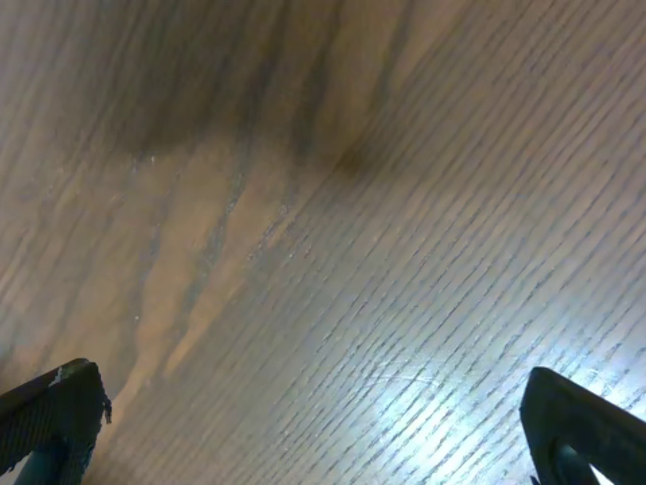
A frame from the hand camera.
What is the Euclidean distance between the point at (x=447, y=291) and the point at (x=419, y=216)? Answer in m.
0.031
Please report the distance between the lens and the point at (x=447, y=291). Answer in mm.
170
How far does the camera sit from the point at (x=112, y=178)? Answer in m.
0.181
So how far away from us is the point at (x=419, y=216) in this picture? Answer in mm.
166
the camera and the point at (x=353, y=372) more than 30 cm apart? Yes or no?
No.
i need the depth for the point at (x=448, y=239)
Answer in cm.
16.6
